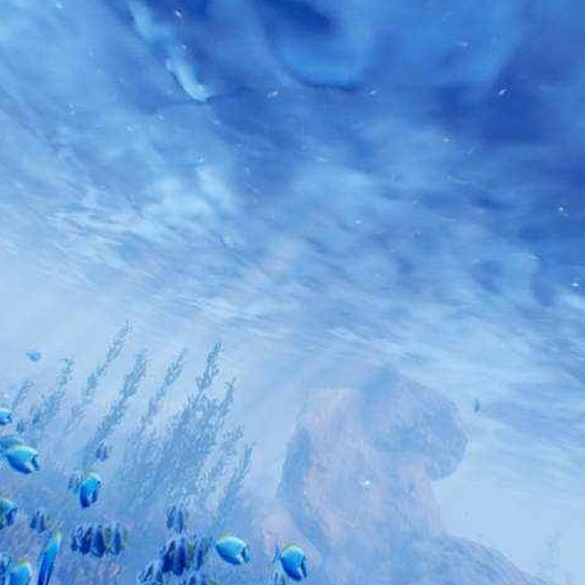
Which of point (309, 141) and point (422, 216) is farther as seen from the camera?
point (422, 216)

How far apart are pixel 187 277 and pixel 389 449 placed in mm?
15293

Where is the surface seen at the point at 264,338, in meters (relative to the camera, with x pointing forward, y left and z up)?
(29.45, 2.18, -3.57)

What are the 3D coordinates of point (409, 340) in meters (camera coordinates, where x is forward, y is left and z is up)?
(19.14, -5.48, -2.34)

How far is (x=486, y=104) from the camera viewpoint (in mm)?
7895

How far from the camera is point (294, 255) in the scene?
629 inches

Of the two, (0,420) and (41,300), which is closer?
(0,420)

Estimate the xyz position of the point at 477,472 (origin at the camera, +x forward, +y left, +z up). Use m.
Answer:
(46.50, -21.43, -21.18)

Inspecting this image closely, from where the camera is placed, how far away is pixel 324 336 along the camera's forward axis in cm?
2353

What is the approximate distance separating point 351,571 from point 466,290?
13410 mm

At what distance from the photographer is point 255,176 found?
1235 cm

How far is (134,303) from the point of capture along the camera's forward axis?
36.3 meters

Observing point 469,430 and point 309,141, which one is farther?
point 469,430

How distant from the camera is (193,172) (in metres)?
13.4

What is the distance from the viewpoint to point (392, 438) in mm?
22046

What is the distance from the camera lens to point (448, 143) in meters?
8.90

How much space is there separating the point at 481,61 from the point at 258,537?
705 inches

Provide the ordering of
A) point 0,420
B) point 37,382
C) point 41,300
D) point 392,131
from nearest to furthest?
point 0,420 → point 392,131 → point 37,382 → point 41,300

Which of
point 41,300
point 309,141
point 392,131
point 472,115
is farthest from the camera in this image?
point 41,300

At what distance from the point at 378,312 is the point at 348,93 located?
35.0 feet

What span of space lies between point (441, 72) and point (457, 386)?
18401mm

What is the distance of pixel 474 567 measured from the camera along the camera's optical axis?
50.7ft

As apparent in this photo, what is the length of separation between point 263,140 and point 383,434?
1722 centimetres
